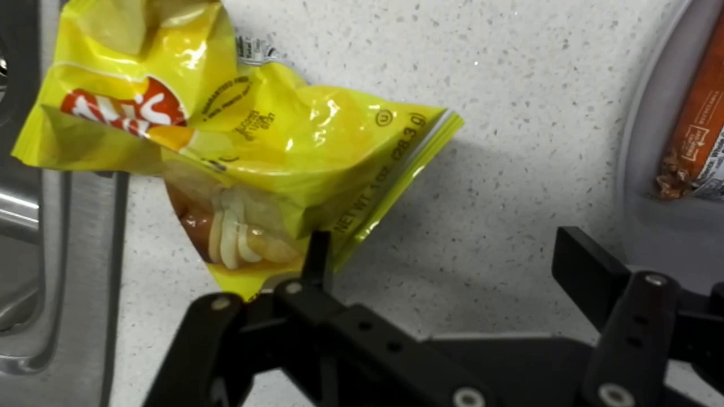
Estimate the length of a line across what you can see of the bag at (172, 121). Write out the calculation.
Real size ≈ 13.6 cm
Endpoints: (52, 64), (380, 220)
Size in pixels = sqrt((380 - 52)^2 + (220 - 64)^2) = 363 px
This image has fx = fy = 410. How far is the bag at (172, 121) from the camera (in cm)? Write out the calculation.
Distance = focal length * real size / size in pixels = 410 * 13.6 / 363 = 15.4 cm
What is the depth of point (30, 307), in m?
0.264
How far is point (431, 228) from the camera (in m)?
0.220
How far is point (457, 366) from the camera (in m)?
0.075
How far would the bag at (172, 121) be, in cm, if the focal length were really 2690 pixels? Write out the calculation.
Distance = focal length * real size / size in pixels = 2690 * 13.6 / 363 = 100.8 cm
